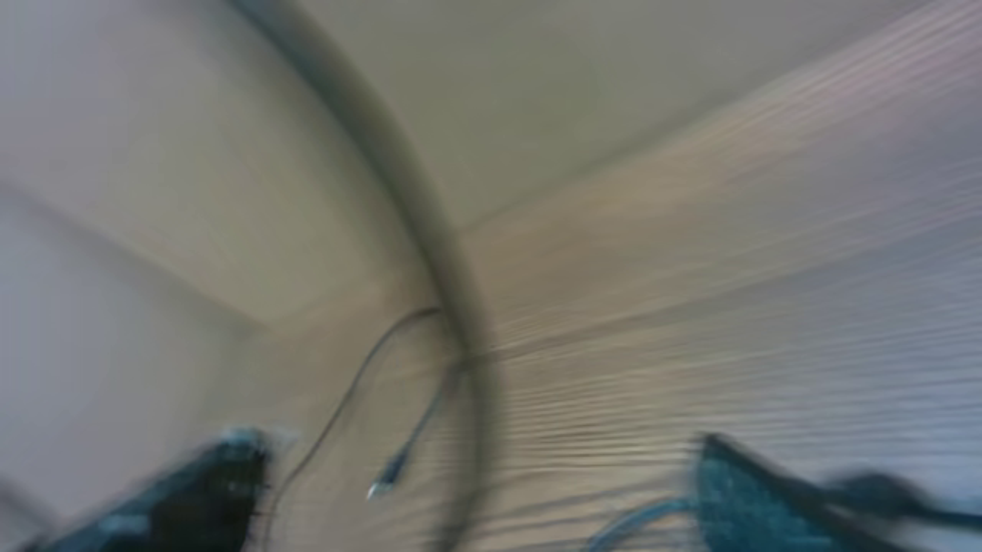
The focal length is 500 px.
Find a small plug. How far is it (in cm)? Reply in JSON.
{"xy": [387, 480], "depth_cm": 38.9}
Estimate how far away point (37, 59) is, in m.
0.449
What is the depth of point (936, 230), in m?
0.212
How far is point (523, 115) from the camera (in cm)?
40.1
